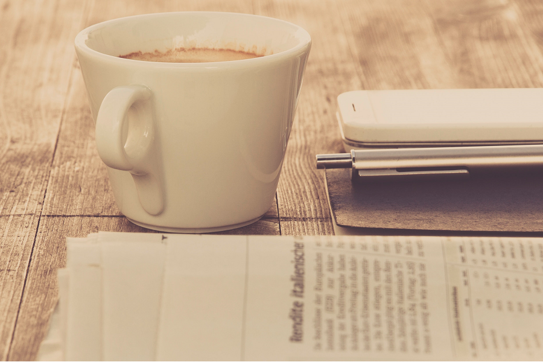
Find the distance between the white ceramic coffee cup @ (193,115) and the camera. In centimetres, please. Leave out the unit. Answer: 26.6
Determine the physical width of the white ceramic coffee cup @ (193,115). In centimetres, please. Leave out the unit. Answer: 7.0
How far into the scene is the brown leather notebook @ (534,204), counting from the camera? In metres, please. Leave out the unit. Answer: 0.301
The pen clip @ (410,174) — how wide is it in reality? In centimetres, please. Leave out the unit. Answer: 0.4
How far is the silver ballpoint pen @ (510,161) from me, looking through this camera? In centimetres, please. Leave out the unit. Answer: 31.1
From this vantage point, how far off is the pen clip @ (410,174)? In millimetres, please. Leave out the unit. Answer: 312
